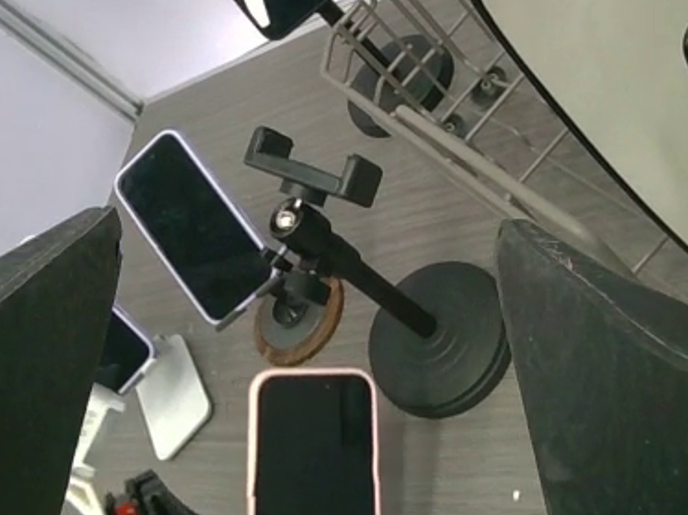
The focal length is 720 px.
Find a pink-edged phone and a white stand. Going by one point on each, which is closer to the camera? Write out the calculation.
Pink-edged phone: at (311, 482), depth ≈ 41.3 cm
White stand: at (173, 400), depth ≈ 64.0 cm
Depths: 41.3 < 64.0
Closer: pink-edged phone
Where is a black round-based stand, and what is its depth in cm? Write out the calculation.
Location: (435, 377)
Edge pixels: (421, 271), (453, 414)
Apparent size = √((453 - 421)² + (414 - 271)²) = 147 px
True size ≈ 10.6 cm
Distance from the camera = focal length × true size / apparent size = 720 × 10.6 / 147 = 51.9 cm
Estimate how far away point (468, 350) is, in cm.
47.2
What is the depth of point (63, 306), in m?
0.121
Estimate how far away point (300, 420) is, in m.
0.422
